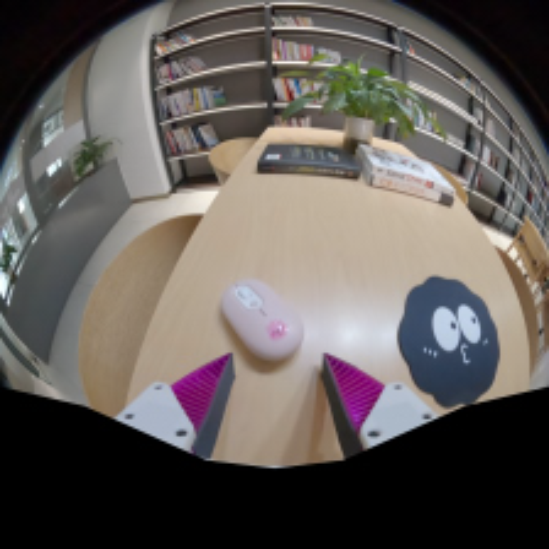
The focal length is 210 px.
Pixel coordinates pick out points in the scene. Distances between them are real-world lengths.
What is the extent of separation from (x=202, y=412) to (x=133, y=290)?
14.87 inches

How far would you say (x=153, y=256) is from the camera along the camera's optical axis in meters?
0.405

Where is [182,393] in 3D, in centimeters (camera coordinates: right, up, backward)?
(-4.9, -6.3, -9.3)

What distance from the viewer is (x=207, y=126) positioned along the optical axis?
5.375ft

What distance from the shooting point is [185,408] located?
0.264 ft

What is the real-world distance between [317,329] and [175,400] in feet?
0.554

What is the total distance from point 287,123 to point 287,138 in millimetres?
1171

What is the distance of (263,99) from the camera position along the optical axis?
1.490m

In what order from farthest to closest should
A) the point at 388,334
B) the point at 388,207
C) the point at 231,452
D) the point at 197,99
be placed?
the point at 197,99 → the point at 388,207 → the point at 388,334 → the point at 231,452

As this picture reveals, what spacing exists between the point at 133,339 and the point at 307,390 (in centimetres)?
34.0

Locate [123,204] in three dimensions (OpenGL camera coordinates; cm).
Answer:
(-175.1, 80.1, -192.2)

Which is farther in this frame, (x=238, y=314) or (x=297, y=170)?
(x=297, y=170)

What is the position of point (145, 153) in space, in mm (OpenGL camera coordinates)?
(-1292, 1207, -1589)

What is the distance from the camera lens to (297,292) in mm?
256

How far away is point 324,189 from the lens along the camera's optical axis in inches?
16.44

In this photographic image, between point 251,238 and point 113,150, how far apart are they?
244.5 cm

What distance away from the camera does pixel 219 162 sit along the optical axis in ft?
2.373

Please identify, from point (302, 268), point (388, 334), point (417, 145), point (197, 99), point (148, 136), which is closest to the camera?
point (388, 334)

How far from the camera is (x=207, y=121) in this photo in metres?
1.697

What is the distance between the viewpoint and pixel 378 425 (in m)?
0.064

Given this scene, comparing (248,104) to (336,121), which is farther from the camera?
(336,121)

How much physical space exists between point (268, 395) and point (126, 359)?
0.967 feet

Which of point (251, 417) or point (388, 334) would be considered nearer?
point (251, 417)
